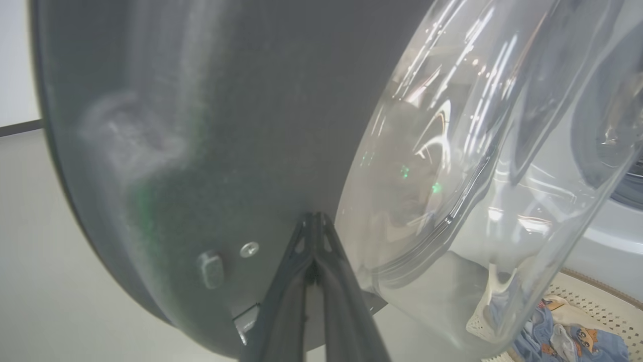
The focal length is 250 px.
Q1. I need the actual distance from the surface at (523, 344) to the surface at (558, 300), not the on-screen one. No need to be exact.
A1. About 13 centimeters

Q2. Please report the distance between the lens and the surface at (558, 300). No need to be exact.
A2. About 47 centimeters

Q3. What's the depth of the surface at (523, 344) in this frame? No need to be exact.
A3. About 43 centimeters

